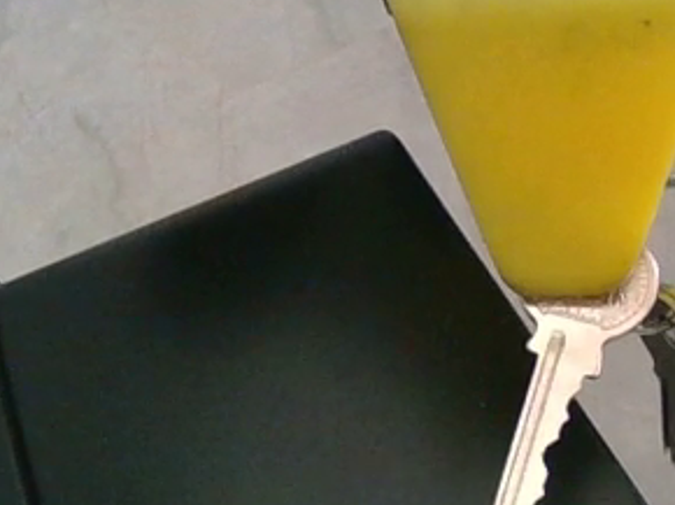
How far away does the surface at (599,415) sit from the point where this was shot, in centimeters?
The depth is 30.2 cm.

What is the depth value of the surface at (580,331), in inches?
Around 4.0 in.

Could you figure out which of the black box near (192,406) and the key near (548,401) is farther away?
The black box, I'd say.

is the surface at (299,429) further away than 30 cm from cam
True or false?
False

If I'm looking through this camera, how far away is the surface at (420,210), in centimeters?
Approximately 14.3 cm.

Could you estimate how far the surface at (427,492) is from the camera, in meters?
Roughly 0.113 m from the viewpoint.

